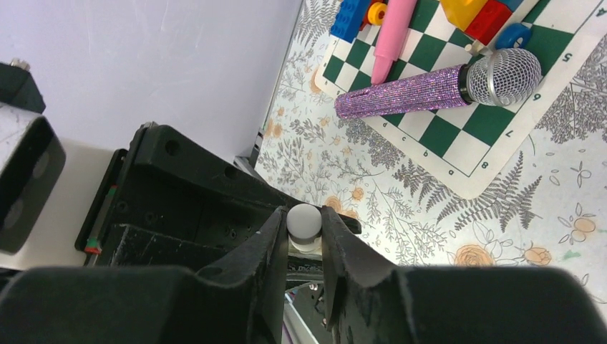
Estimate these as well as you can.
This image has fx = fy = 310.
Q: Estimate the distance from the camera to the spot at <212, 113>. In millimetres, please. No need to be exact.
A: 676 millimetres
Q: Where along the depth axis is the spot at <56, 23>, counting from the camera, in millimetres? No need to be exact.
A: 476 millimetres
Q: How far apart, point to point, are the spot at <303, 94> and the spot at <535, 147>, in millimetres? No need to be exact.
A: 373 millimetres
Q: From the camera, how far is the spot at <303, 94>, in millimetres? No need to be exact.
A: 561 millimetres
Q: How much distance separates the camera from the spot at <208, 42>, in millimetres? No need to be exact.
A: 607 millimetres
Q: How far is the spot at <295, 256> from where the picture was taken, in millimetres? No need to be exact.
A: 159 millimetres
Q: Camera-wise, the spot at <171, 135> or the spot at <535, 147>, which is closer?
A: the spot at <171, 135>
